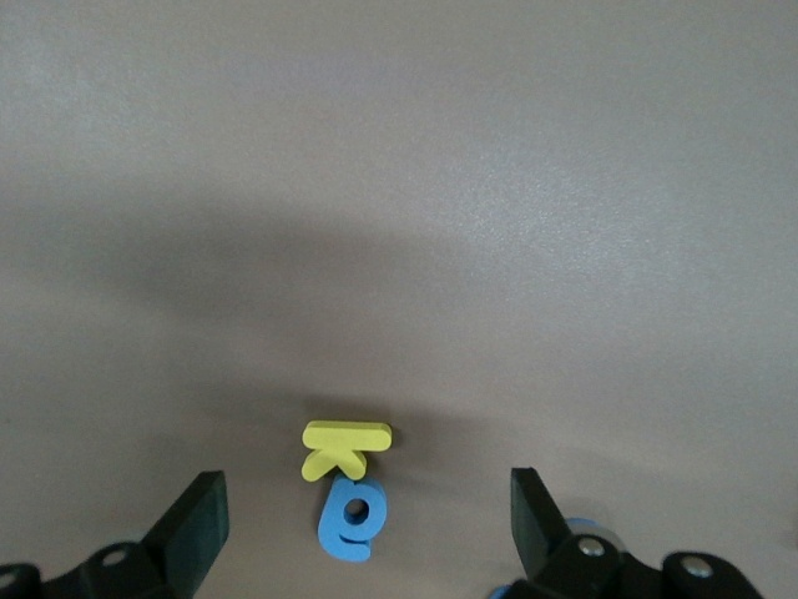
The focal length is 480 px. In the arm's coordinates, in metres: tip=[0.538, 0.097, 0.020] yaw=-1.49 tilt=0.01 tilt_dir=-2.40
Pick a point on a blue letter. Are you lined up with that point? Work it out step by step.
Blue letter: at (353, 525)
Spot straight below the gripper: (372, 452)
Offset right in the picture ≈ -0.008 m
Offset up in the picture ≈ -0.030 m
Picture right, in the arm's axes = (cos(yaw), sin(yaw)) = (cos(-1.49), sin(-1.49)) = (0.081, -0.997)
Picture up, in the arm's axes = (-sin(yaw), cos(yaw)) = (0.997, 0.081)
Move = offset right × picture right + offset up × picture up = -0.008 × (0.081, -0.997) + (-0.030) × (0.997, 0.081) = (-0.031, 0.006) m
Goal = tip + move = (0.538, 0.097) + (-0.031, 0.006) = (0.507, 0.103) m
Length of the move = √((-0.031)² + 0.006²) = 0.032 m
Lined up (within 0.02 m)? 0.032 ≥ 0.02, so no
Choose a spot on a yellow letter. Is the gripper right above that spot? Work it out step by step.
Yellow letter: at (344, 447)
Spot straight below the gripper: (372, 452)
Offset right in the picture ≈ -0.011 m
Offset up in the picture ≈ 0.003 m
Picture right, in the arm's axes = (cos(yaw), sin(yaw)) = (cos(-1.49), sin(-1.49)) = (0.081, -0.997)
Picture up, in the arm's axes = (-sin(yaw), cos(yaw)) = (0.997, 0.081)
Move = offset right × picture right + offset up × picture up = -0.011 × (0.081, -0.997) + 0.003 × (0.997, 0.081) = (0.002, 0.011) m
Goal = tip + move = (0.538, 0.097) + (0.002, 0.011) = (0.540, 0.108) m
Length of the move = √(0.002² + 0.011²) = 0.011 m
Lined up (within 0.02 m)? 0.011 < 0.02, so yes
